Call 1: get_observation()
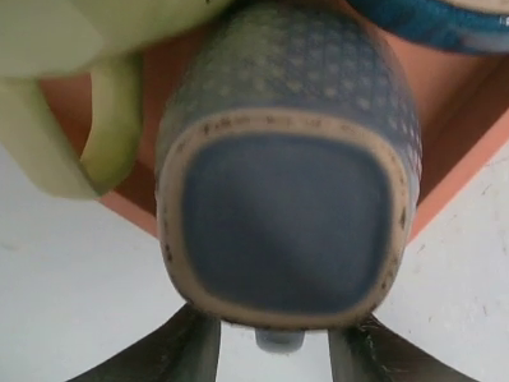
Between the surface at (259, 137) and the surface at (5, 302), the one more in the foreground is the surface at (259, 137).
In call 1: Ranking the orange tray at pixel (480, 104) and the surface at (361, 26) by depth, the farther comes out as the orange tray at pixel (480, 104).
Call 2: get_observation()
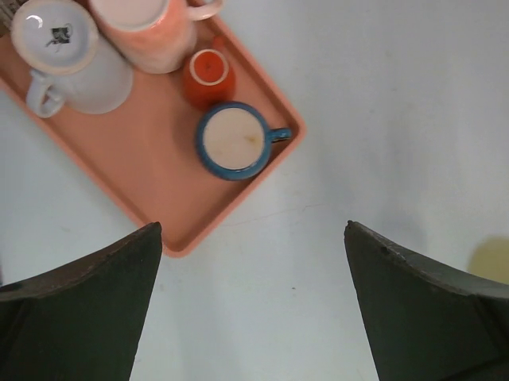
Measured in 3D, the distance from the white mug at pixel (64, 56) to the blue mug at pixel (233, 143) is 6.5 inches.
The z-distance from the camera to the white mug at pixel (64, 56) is 10.5 inches.
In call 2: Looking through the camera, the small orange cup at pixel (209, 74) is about 12.7 inches away.
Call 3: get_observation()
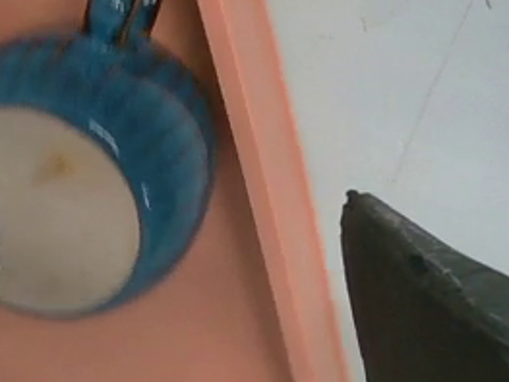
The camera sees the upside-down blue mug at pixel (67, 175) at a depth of 7.6 inches.
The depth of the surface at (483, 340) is 3.4 inches.
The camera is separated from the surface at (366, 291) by 5.4 inches.
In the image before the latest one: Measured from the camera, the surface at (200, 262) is 15.3 inches away.
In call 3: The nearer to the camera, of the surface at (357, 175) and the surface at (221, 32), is the surface at (221, 32).
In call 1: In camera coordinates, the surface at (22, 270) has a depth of 8.8 inches.
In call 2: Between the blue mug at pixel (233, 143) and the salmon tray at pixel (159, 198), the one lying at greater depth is the salmon tray.
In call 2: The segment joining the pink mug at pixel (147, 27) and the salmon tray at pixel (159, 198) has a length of 7.1 inches.
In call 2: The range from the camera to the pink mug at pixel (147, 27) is 10.9 inches.
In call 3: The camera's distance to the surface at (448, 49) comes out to 9.6 inches.
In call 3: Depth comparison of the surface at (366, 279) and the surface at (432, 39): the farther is the surface at (432, 39).
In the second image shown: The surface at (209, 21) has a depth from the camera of 14.5 inches.
